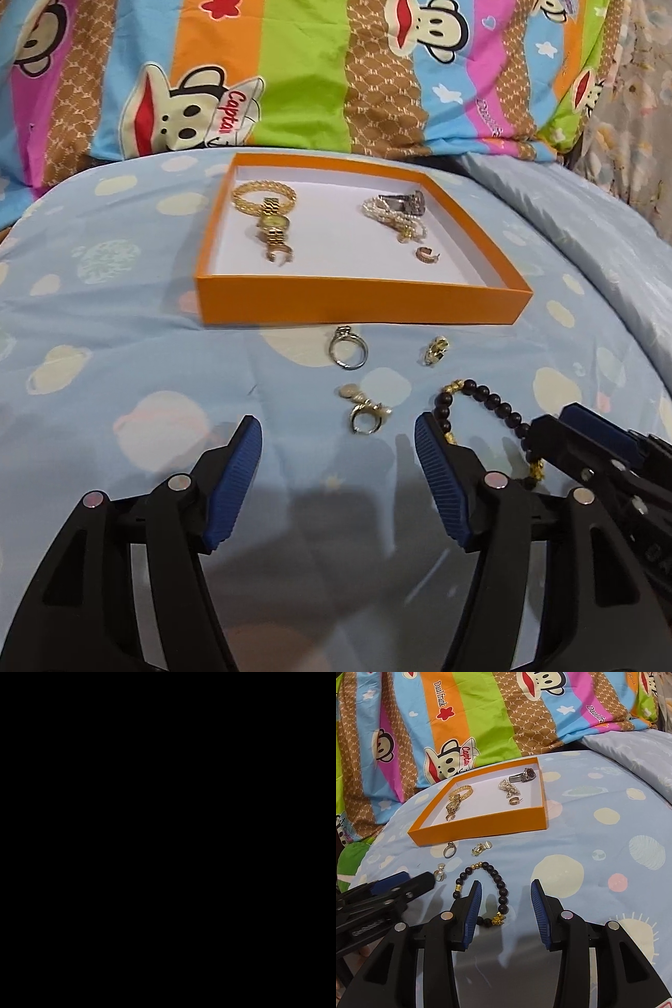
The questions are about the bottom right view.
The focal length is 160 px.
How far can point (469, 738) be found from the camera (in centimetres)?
46.1

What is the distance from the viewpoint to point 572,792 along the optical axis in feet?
0.74

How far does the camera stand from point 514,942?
106mm

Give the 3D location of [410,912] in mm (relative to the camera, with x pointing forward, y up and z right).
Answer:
(153, -84, -112)

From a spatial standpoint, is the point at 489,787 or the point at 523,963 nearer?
the point at 523,963

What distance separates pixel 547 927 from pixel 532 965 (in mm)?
51

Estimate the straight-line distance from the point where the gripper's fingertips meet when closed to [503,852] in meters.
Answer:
0.06

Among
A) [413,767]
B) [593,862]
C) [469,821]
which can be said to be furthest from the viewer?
[413,767]

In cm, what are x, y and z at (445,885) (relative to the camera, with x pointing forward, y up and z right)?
(16.9, -5.1, -6.6)

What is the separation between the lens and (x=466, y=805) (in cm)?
29.2

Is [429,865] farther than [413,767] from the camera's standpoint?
No

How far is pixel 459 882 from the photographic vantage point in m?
0.16

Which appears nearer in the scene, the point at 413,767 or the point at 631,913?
the point at 631,913

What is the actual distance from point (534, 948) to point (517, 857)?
9.3cm

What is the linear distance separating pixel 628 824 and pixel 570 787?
11.8cm

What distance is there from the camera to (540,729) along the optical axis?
40.4 centimetres

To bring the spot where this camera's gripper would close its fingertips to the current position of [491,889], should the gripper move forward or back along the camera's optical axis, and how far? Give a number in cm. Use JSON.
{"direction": "forward", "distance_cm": 2.0}

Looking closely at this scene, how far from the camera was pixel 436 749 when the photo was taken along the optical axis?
46.8 centimetres

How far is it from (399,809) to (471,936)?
21.37 inches

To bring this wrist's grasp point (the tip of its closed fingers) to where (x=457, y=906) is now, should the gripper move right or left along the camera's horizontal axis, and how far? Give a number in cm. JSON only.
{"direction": "left", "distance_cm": 3.1}

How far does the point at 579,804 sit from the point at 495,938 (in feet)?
0.62

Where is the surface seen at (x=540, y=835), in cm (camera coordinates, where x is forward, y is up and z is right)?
(18.0, 0.6, 4.1)

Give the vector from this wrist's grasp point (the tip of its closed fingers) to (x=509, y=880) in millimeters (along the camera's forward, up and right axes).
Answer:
(21, 3, 2)

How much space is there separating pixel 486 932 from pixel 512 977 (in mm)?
45

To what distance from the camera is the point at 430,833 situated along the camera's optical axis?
21.6 centimetres

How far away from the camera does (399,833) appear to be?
31.7 cm

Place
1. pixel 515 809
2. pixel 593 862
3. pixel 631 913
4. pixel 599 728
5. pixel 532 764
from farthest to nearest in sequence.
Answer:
pixel 599 728 > pixel 532 764 > pixel 515 809 > pixel 593 862 > pixel 631 913
